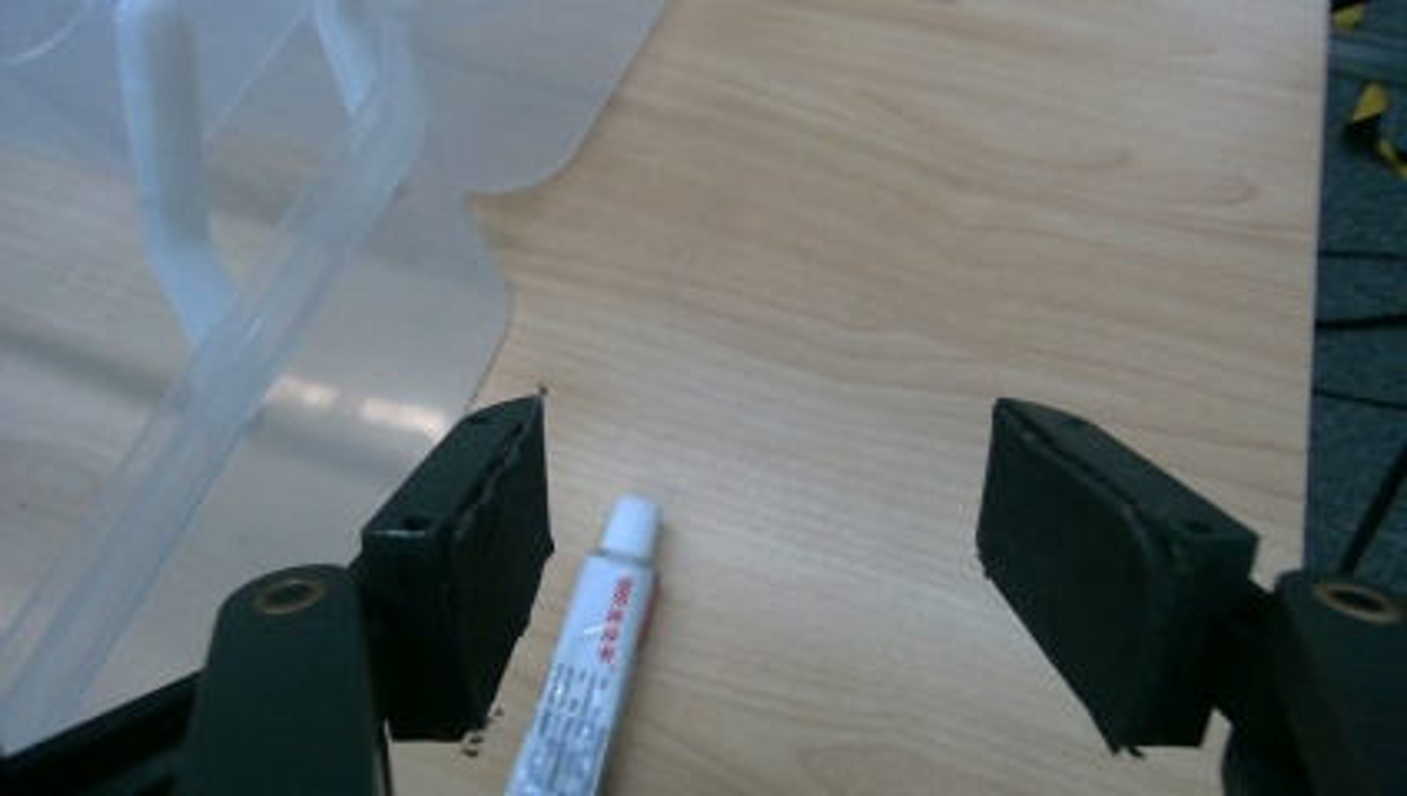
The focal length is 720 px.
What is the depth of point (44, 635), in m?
0.212
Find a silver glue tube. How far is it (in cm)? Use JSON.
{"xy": [608, 595], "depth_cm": 19.1}
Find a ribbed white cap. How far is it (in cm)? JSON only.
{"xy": [632, 532], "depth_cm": 20.1}
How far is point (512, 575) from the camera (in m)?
0.086
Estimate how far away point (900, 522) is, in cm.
21.5
